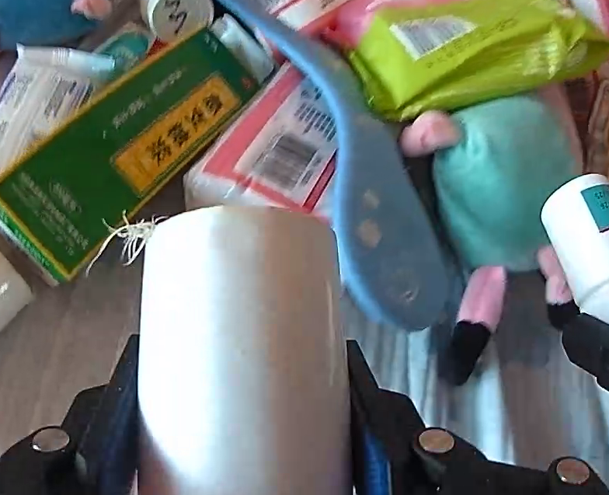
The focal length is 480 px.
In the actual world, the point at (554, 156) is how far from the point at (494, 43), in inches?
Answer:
About 2.6 in
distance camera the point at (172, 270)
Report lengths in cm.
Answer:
About 10.0 cm
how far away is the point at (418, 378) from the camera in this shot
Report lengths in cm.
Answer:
About 22.3 cm
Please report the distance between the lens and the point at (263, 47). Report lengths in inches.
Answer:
About 10.5 in
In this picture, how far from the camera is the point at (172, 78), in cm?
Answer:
About 23.9 cm
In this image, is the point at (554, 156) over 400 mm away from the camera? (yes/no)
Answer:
No
